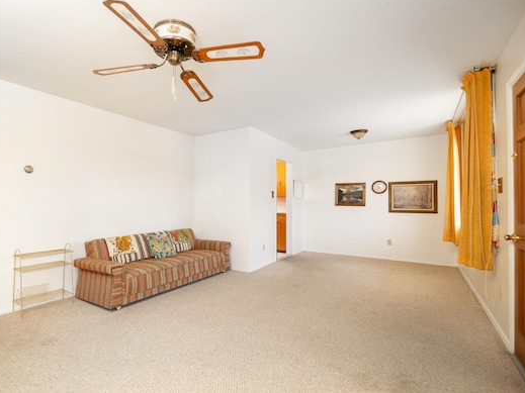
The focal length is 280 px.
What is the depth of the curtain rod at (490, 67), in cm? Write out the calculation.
Edge pixels: (472, 70), (496, 68)
Real size ≈ 24.6 cm
Apparent size = sqrt((496 - 472)^2 + (70 - 68)^2) = 24 px
Depth = focal length * real size / apparent size = 280 * 24.6 / 24 = 287.0 cm
